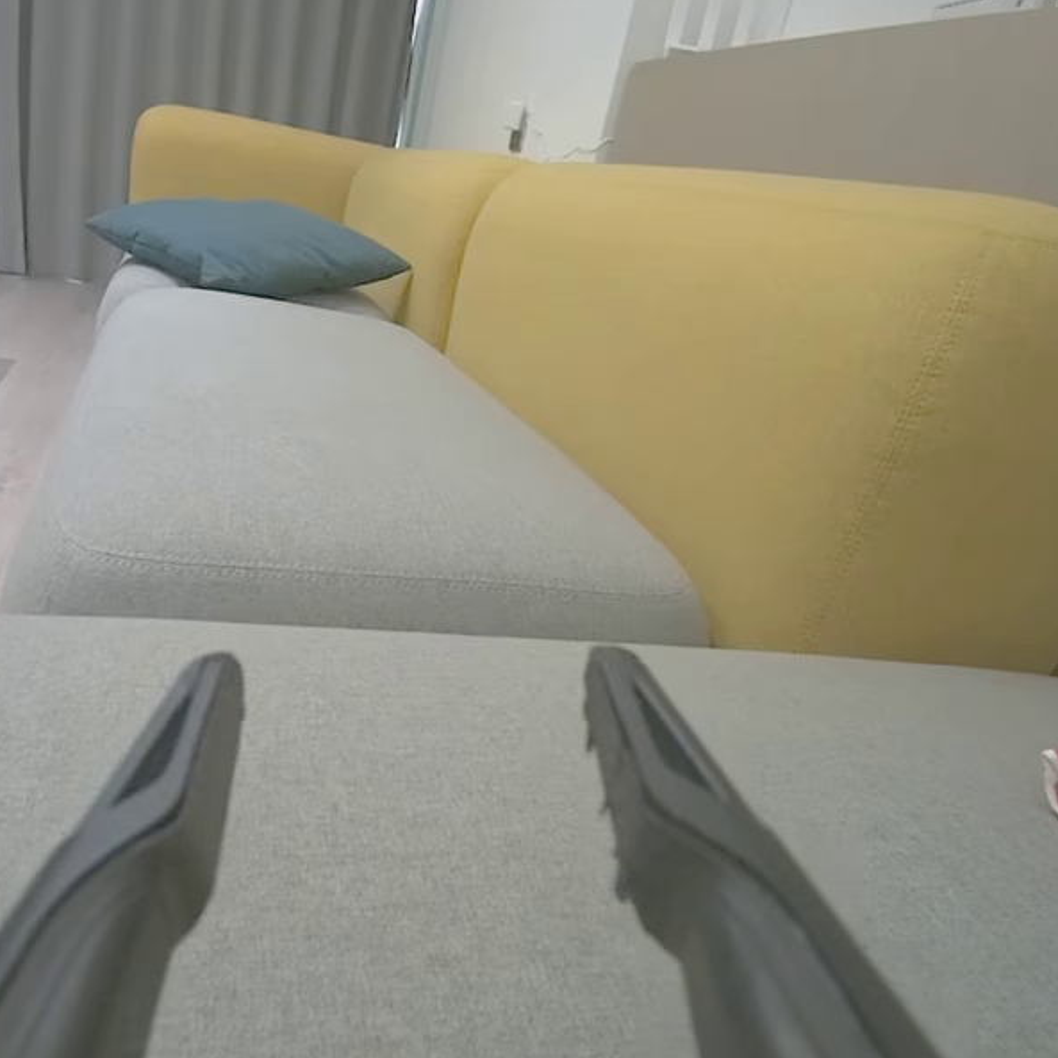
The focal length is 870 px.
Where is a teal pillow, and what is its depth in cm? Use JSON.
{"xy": [259, 248], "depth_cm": 161.7}
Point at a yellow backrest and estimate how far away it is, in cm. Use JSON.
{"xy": [862, 373], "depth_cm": 66.2}
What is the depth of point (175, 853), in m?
0.081
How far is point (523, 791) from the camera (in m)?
0.356
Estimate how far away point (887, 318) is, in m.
0.648
